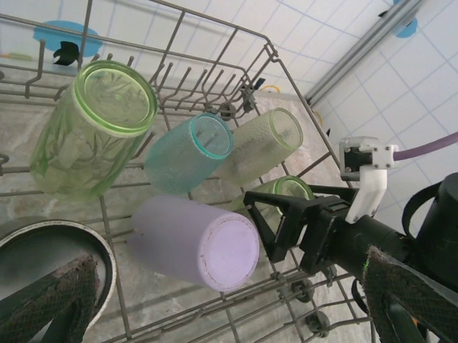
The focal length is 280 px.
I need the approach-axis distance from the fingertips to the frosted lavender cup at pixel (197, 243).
~9.0 centimeters
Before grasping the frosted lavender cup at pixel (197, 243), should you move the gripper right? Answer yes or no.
no
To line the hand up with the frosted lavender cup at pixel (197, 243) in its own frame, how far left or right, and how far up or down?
left 2.4 centimeters, down 6.8 centimeters
